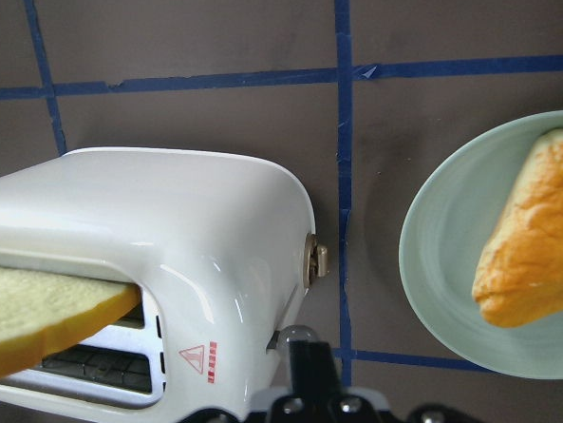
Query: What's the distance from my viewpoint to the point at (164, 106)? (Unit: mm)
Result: It's about 348 millimetres away.
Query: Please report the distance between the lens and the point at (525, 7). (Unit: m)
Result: It's roughly 0.269 metres from the lens.
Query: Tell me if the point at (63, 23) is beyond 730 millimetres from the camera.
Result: no
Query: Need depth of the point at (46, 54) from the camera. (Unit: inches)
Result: Its depth is about 14.0 inches.
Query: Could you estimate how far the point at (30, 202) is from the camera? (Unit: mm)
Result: It's roughly 240 millimetres from the lens.
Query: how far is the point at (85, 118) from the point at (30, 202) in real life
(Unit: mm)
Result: Approximately 151 millimetres.
